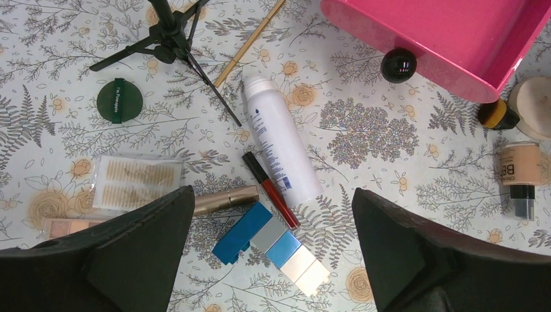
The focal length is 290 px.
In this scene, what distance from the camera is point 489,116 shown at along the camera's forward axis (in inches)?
14.31

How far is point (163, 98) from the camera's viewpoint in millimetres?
348

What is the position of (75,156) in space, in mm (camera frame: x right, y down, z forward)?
(-230, 0, 327)

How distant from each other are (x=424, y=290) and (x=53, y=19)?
463 millimetres

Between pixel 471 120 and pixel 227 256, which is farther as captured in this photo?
pixel 471 120

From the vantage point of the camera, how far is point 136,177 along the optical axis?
1.077 feet

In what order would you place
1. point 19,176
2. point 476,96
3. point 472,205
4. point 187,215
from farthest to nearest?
point 472,205, point 19,176, point 476,96, point 187,215

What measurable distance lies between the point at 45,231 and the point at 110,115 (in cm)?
14.3

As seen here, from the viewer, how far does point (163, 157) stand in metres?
0.336

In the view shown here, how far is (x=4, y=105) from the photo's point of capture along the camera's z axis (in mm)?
329

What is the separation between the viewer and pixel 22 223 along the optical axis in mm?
310

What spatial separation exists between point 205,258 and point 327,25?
332 mm

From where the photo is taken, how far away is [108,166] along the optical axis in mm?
327

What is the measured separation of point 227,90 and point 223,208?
0.144 m

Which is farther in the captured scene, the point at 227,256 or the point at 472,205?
the point at 472,205

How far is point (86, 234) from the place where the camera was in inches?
3.31

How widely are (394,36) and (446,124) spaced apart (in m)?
0.193

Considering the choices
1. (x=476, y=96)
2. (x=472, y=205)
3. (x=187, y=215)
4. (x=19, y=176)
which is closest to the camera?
(x=187, y=215)

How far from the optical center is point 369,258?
12.4cm

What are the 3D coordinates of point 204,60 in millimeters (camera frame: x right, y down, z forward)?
(-89, -119, 361)

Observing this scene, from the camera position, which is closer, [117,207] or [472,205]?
[117,207]

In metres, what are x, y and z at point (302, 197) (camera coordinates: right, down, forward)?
(0.029, 0.044, 0.302)

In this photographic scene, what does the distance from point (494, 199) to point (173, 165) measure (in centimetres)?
40.5
